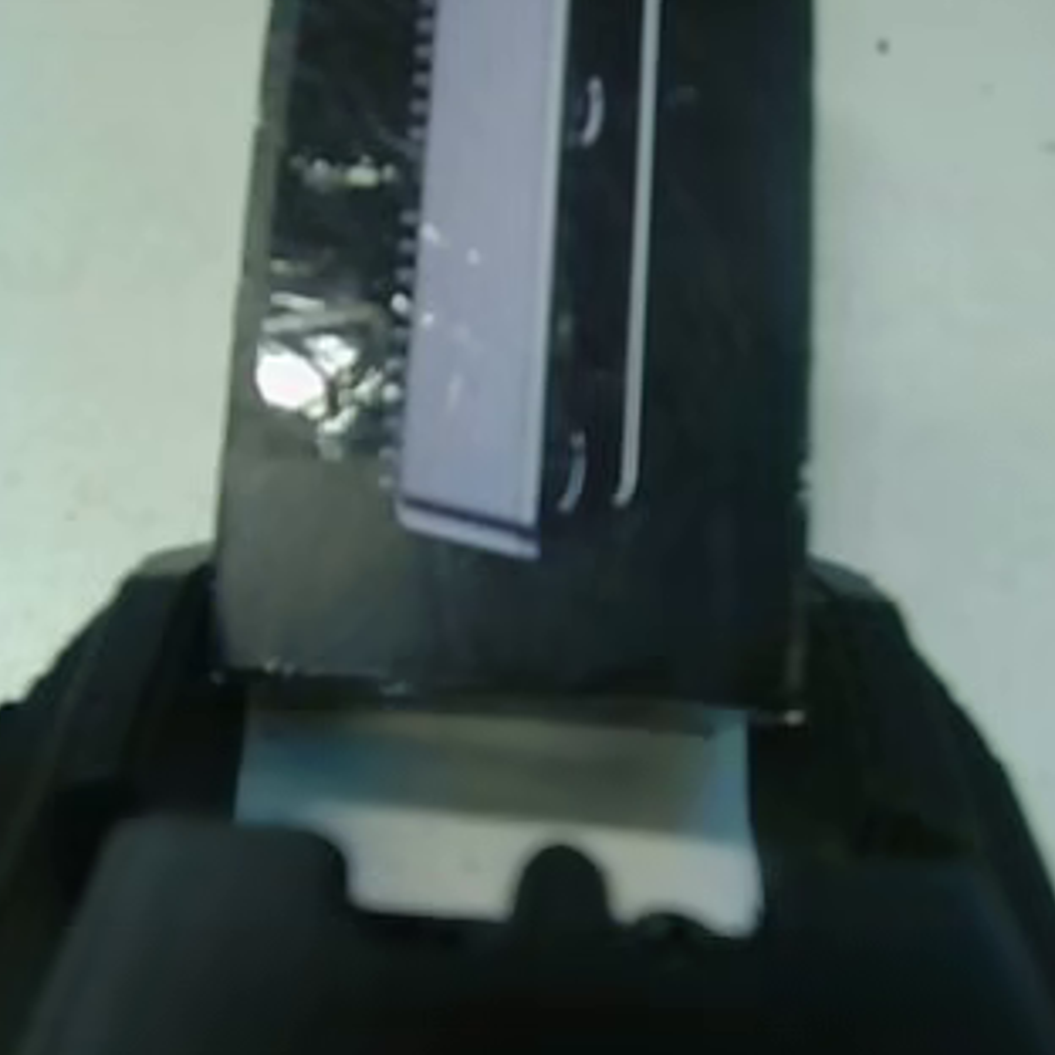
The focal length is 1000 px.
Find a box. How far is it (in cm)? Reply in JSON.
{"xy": [512, 251], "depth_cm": 10.0}
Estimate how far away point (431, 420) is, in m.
0.097
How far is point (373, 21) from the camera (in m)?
0.105
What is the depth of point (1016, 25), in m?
0.169
